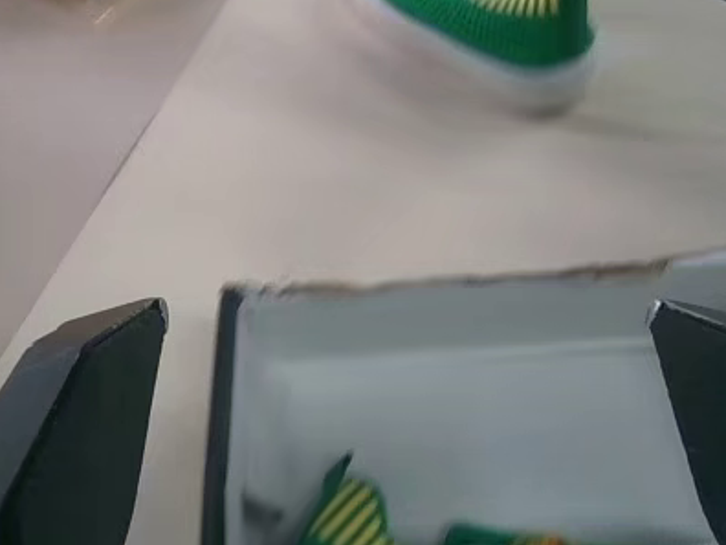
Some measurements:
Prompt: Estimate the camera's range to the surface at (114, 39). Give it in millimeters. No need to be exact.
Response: Estimated at 395 mm.

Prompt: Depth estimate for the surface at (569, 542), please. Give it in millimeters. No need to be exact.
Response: The surface at (569, 542) sits about 222 mm away.

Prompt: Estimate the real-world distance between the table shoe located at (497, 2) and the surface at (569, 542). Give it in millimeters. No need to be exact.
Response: 235 mm or so.

